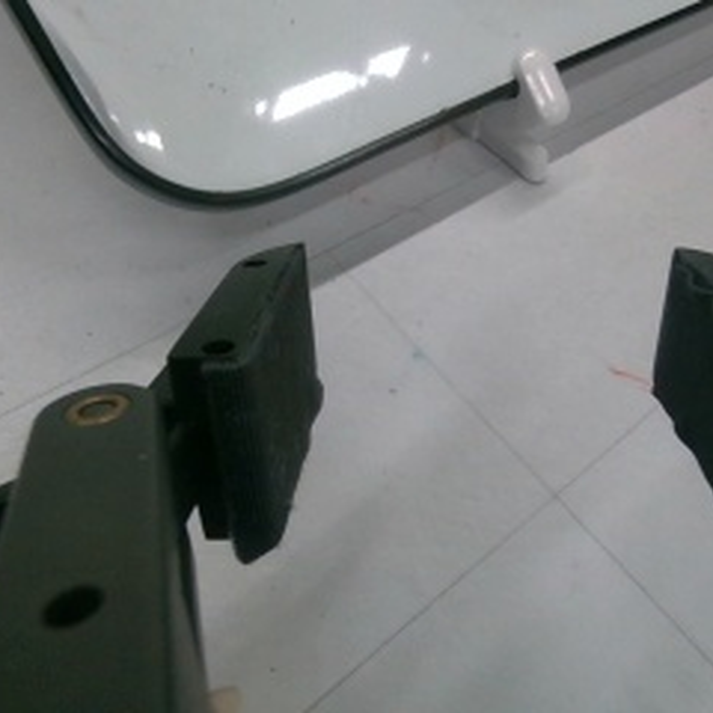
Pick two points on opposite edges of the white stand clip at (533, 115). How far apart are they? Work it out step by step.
True size ≈ 3.1 cm
Edge pixels: (498, 155), (562, 84)
Size in pixels = √((562 − 498)² + (155 − 84)²) = 96 px
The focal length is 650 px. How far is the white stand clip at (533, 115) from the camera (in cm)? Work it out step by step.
Distance from the camera = focal length × true size ÷ size in pixels = 650 × 3.1 ÷ 96 = 21.0 cm
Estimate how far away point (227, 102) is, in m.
0.15
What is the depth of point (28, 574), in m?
0.06
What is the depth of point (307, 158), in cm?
15.7
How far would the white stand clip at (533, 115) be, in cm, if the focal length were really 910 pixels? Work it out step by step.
Distance from the camera = focal length × true size ÷ size in pixels = 910 × 3.1 ÷ 96 = 29.4 cm
